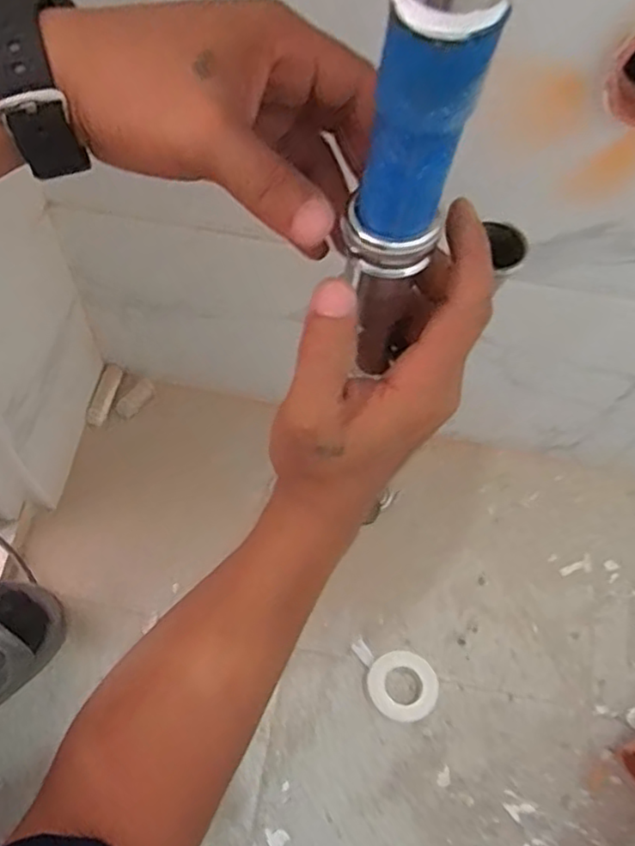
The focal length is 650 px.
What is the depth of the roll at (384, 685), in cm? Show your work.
Edge pixels: (364, 683), (439, 683)
Actual span ~ 7.5 cm
Apparent span = 439 - 364 = 75 px
Distance from the camera = focal length * actual span / apparent span = 650 * 7.5 / 75 = 65.0 cm
